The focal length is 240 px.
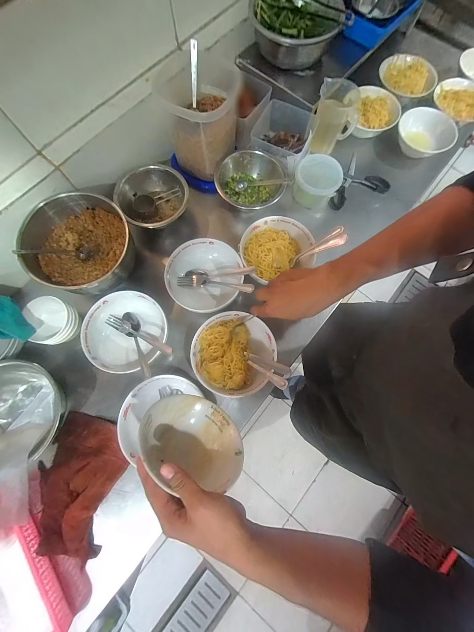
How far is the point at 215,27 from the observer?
0.617 metres

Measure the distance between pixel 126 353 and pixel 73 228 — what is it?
31.5 cm

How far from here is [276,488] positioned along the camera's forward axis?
4.284ft

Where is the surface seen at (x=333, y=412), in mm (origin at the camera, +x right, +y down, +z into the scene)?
(188, 188, 476)

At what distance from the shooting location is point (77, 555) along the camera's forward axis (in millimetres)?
438

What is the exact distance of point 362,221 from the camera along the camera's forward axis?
649 millimetres

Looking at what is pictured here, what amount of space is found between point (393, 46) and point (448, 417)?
49.21 inches

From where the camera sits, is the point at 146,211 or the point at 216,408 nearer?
the point at 216,408

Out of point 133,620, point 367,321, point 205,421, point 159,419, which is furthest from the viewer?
point 133,620

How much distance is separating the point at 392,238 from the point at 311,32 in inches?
26.34

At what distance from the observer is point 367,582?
0.270m

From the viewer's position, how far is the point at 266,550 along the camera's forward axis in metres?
0.270

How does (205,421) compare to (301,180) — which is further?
(301,180)

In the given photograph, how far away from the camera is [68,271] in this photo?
53.1 centimetres

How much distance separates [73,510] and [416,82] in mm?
1333

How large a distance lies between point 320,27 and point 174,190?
1.736 feet

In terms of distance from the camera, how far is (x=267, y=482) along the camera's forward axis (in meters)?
1.312

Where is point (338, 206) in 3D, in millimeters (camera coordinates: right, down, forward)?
(268, -290, 644)

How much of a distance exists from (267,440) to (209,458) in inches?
43.29

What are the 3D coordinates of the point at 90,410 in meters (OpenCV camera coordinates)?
(-0.311, 0.200, 0.519)

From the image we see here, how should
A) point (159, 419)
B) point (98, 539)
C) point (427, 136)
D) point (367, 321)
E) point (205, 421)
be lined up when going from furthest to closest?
1. point (98, 539)
2. point (427, 136)
3. point (367, 321)
4. point (205, 421)
5. point (159, 419)

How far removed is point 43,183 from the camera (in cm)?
49.3

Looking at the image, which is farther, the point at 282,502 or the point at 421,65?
the point at 282,502
